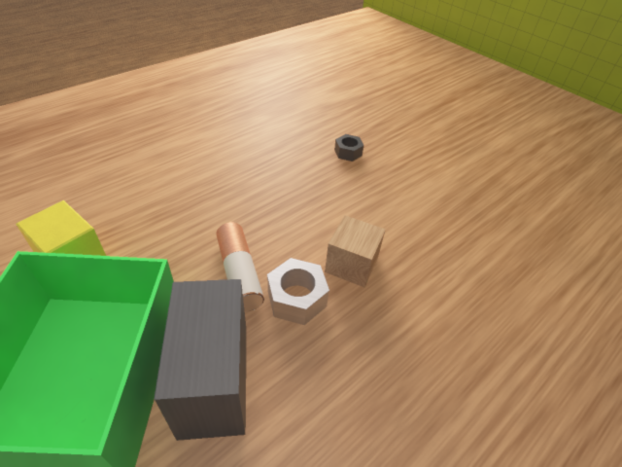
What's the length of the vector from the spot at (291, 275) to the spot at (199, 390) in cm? 12
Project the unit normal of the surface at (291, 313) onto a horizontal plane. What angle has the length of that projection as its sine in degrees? 90
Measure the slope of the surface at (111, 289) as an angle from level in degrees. 90
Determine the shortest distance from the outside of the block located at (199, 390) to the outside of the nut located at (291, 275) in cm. 2
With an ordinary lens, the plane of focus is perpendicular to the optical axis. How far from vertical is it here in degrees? 46
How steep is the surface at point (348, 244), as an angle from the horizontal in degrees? 1
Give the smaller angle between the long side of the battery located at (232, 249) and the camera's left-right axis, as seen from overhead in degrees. 71
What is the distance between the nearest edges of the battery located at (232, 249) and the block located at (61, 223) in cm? 8
